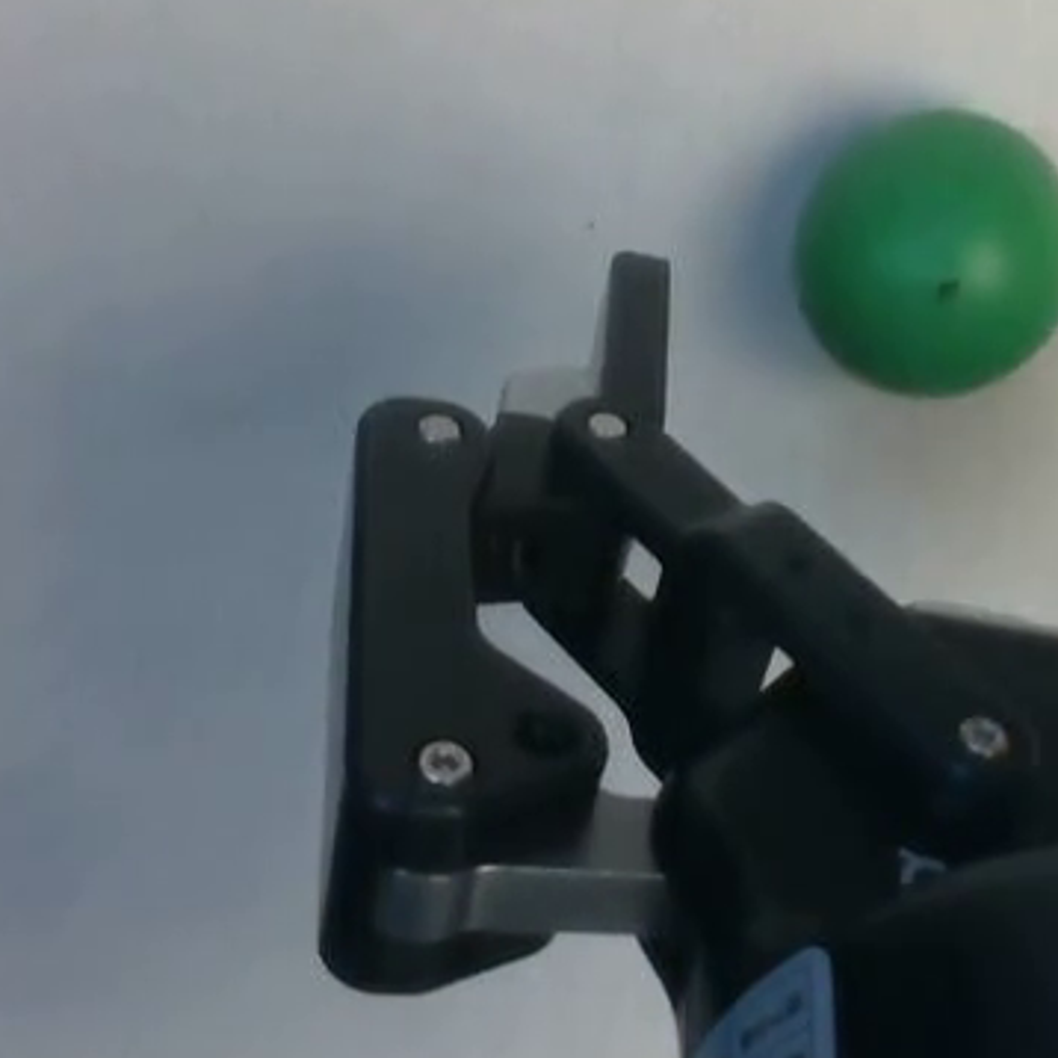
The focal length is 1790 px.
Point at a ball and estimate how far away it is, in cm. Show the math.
Location: (935, 249)
Edges: (936, 110), (936, 394)
Size in the image = 394 - 110 = 284 px
Physical size ≈ 4.1 cm
Distance = focal length * physical size / size in the image = 1790 * 4.1 / 284 = 25.8 cm
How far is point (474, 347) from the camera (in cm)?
31.2
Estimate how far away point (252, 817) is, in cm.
37.9
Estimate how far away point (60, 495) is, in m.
0.33
